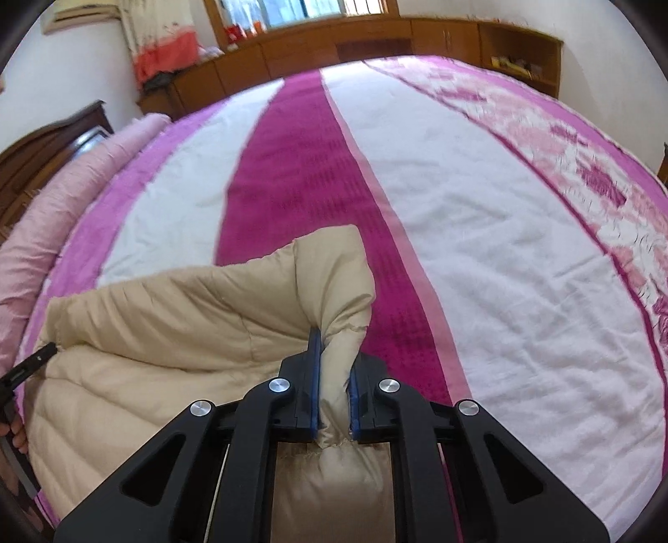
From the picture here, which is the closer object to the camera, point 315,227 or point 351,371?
point 351,371

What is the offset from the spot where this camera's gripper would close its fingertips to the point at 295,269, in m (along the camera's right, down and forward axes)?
(-0.020, -0.039, 0.005)

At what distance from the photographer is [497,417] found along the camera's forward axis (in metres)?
0.110

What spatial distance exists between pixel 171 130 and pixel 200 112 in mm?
186

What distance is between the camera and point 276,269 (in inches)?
5.45

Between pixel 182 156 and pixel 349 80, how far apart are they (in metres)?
0.550

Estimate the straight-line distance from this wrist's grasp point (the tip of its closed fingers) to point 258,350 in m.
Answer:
0.050

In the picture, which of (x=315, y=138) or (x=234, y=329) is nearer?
(x=234, y=329)

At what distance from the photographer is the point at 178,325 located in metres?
0.148

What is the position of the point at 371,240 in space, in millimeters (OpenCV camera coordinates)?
(33, -28, 218)

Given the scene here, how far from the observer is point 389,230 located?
0.220 meters

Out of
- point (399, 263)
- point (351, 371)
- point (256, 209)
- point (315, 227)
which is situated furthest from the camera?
point (256, 209)

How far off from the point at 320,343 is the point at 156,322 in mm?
129

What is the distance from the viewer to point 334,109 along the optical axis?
17.72 inches

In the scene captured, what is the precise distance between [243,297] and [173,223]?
271 mm

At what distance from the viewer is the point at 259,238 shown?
0.254 meters

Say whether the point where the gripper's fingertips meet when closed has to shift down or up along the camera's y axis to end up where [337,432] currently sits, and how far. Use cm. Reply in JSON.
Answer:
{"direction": "down", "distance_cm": 1.9}

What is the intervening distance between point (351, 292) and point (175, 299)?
121 millimetres

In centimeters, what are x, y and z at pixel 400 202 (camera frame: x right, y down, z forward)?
(6.6, -6.8, 23.6)

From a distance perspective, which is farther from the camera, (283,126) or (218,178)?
(283,126)

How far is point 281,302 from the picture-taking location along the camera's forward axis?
13.5cm

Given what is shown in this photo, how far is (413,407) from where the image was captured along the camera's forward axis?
2.51 inches

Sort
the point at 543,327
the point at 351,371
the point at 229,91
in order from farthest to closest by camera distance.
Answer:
1. the point at 229,91
2. the point at 543,327
3. the point at 351,371

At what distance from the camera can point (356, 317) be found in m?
0.106

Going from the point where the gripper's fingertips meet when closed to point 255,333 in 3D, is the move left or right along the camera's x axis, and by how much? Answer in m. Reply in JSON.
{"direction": "left", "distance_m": 0.047}

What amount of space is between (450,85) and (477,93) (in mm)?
93

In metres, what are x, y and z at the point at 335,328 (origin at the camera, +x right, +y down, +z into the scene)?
(0.001, 0.023, 0.105)
